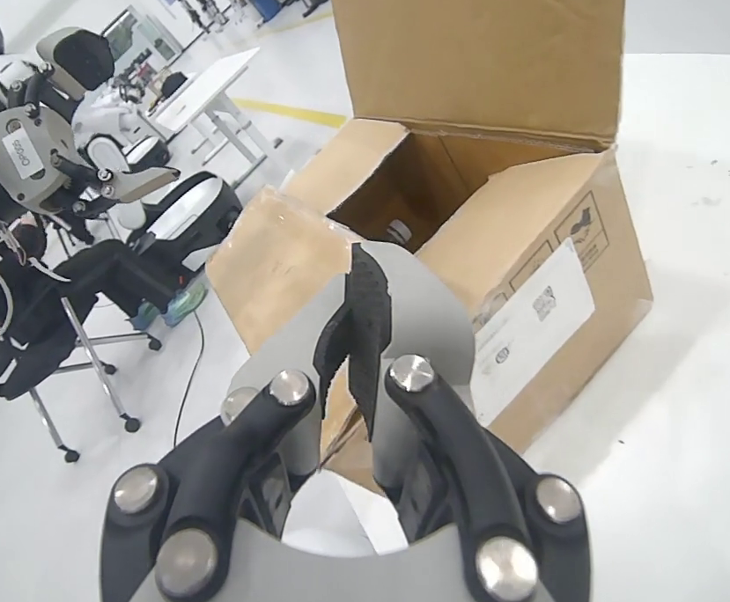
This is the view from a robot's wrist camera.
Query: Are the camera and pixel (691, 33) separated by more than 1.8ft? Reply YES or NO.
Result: YES
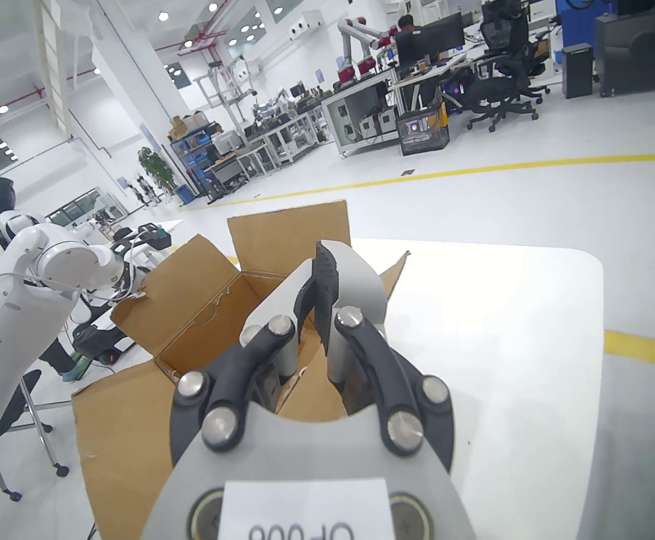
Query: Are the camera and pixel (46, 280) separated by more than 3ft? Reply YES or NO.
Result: NO
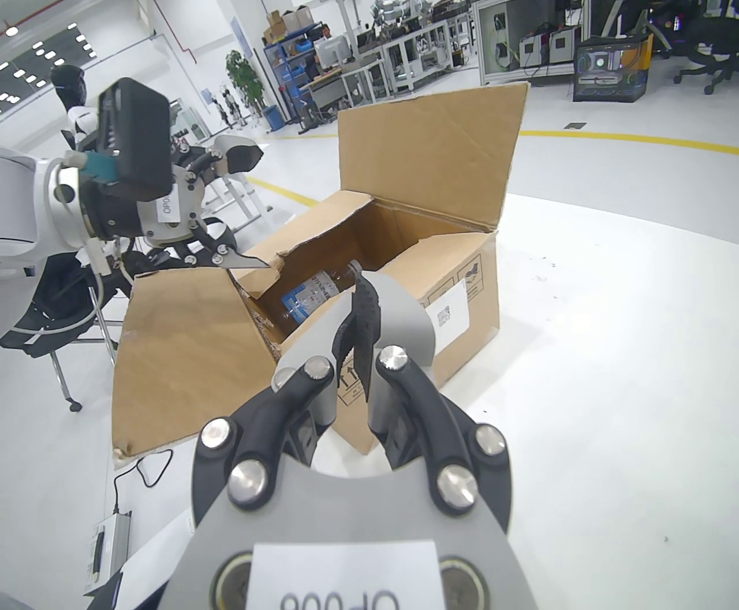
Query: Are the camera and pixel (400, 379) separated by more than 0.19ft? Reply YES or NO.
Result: YES
